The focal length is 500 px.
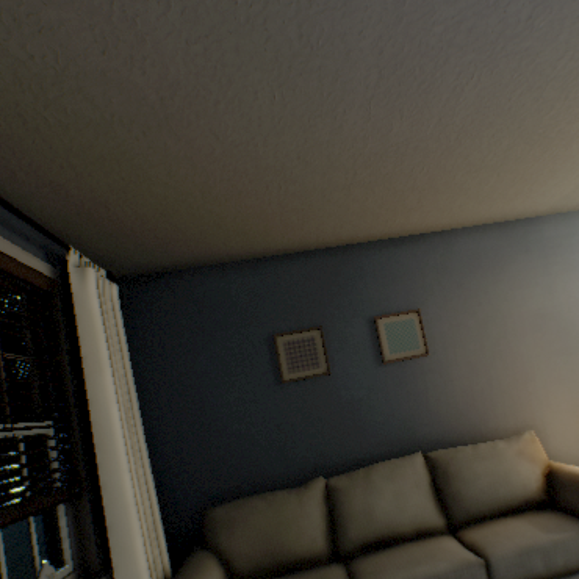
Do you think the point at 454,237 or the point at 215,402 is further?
the point at 454,237

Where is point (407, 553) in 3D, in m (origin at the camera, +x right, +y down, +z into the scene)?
(0.64, 1.44, 2.52)

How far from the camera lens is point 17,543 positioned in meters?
10.7

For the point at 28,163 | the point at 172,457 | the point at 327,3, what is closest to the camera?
the point at 327,3

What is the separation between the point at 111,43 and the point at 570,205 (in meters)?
3.31

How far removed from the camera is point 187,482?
3.35 meters

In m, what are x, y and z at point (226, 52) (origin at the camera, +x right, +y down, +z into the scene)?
(-0.17, -0.70, 1.66)

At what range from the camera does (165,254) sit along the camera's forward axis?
3335 millimetres

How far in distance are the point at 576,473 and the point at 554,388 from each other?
3.05ft

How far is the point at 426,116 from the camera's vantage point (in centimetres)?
215

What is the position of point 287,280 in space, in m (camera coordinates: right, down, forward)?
(0.01, -0.04, 3.66)

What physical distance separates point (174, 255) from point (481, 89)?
2.11 meters

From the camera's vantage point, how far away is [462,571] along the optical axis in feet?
7.31

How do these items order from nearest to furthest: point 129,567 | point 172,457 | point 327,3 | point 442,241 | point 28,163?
point 327,3, point 28,163, point 129,567, point 172,457, point 442,241

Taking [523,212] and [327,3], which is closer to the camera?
[327,3]

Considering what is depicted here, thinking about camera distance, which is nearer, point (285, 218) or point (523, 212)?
point (285, 218)

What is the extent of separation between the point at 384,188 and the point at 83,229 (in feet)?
5.16

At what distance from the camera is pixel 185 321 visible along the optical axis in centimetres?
360

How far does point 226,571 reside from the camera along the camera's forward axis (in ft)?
8.99

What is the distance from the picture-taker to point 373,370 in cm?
349

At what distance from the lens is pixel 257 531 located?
9.30 ft

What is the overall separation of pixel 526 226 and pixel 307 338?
1915 mm

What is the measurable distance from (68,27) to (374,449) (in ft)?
9.29
